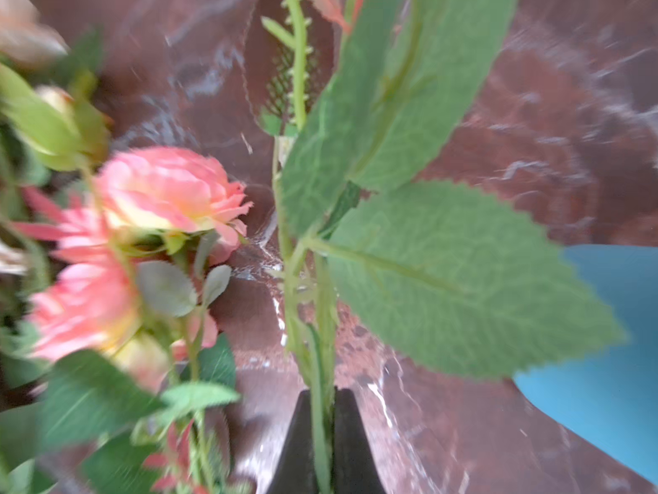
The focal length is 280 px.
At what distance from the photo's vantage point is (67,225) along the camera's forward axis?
0.10m

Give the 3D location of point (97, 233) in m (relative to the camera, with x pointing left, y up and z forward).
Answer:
(0.095, 0.005, 0.114)

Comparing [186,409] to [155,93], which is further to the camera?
[155,93]

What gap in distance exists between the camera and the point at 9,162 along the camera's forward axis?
0.458 feet

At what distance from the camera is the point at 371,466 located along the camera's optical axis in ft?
0.21

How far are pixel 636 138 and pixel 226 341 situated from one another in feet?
0.96

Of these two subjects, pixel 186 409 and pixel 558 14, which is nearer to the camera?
pixel 186 409

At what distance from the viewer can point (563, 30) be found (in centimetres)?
18.4

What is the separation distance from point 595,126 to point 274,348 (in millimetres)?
247

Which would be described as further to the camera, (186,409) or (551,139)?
(551,139)

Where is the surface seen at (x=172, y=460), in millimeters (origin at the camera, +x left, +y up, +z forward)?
(75, -95, 135)

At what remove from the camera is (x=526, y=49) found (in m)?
0.18

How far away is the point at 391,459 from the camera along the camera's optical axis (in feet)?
0.58

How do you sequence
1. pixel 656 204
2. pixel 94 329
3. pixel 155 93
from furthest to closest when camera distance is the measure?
pixel 656 204 → pixel 155 93 → pixel 94 329

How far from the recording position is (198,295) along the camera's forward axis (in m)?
0.14

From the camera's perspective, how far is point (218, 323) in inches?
6.63

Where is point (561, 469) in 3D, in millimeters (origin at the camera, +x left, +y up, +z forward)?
(-152, -136, 184)

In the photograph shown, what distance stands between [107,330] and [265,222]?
9.0cm

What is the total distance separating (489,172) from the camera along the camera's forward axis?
0.591 feet

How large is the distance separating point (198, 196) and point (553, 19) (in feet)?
0.80

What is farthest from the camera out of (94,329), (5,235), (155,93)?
(155,93)

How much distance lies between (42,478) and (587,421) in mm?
267

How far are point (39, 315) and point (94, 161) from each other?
6.6 centimetres
